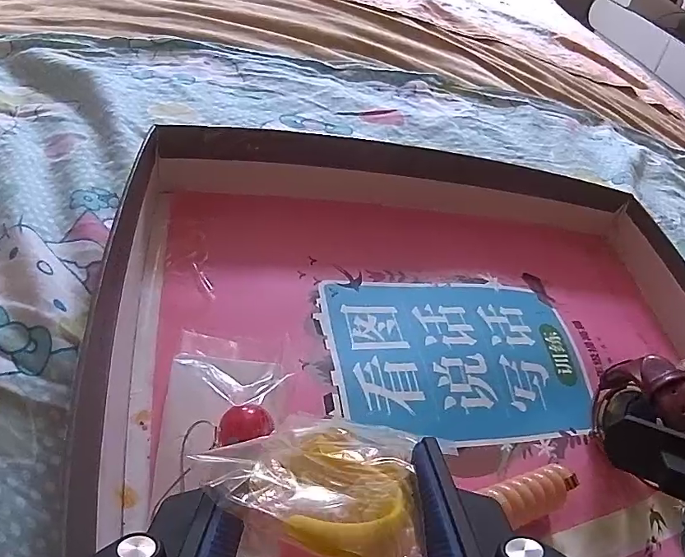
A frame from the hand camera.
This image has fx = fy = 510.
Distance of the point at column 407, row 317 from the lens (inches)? about 8.5 inches
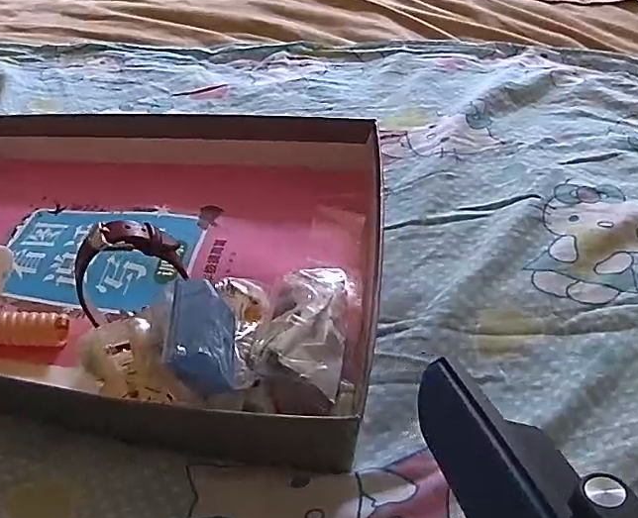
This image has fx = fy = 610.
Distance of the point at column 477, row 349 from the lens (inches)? about 11.2 inches
